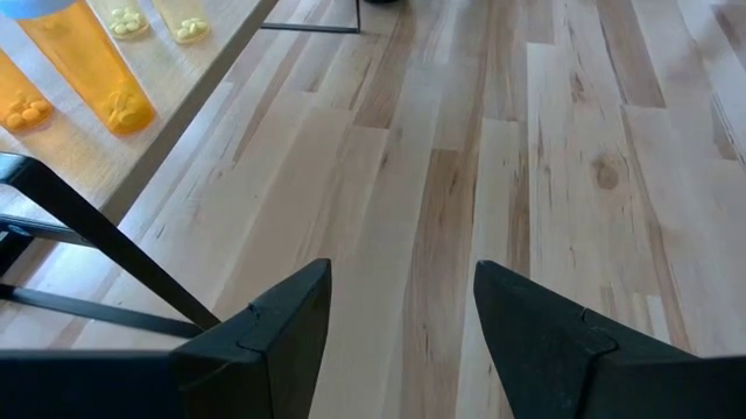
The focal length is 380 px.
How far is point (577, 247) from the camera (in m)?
0.292
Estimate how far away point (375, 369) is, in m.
0.249
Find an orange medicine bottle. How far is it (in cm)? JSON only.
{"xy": [58, 22], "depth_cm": 14.2}
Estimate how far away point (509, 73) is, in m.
0.421
